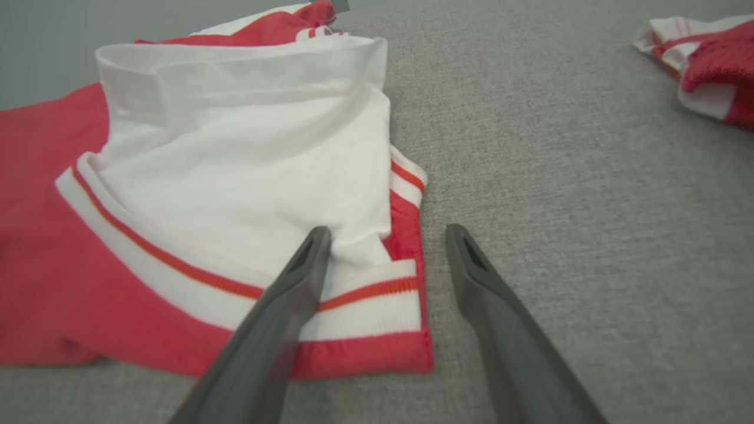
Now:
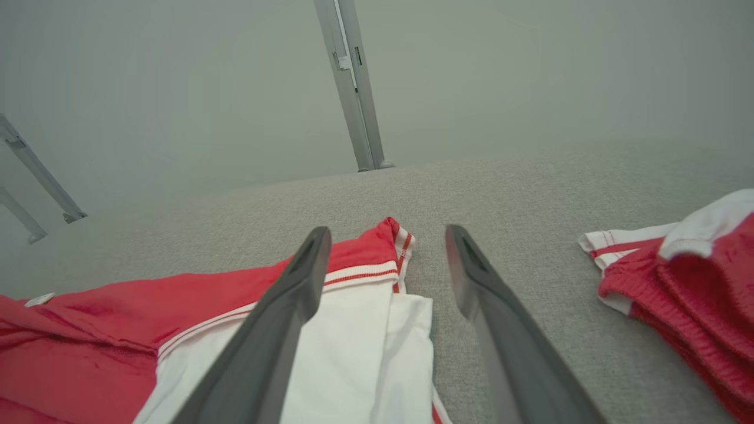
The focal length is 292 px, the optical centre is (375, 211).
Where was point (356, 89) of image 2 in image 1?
out of view
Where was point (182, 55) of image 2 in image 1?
out of view
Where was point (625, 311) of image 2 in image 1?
[721, 112]
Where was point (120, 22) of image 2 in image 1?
out of view
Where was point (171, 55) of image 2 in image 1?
out of view
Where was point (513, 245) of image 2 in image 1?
[538, 54]
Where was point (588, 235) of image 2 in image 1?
[653, 23]
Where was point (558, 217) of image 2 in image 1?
[597, 20]
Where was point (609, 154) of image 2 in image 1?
out of view
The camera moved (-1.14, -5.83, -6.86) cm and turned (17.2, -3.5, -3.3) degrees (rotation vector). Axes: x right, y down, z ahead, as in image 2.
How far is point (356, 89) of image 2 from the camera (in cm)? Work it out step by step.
Match in image 1: out of view, so can't triangulate
Estimated depth ≈ 65.1 cm
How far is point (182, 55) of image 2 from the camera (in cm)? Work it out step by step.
Match in image 1: out of view, so can't triangulate
Estimated depth ≈ 64.0 cm
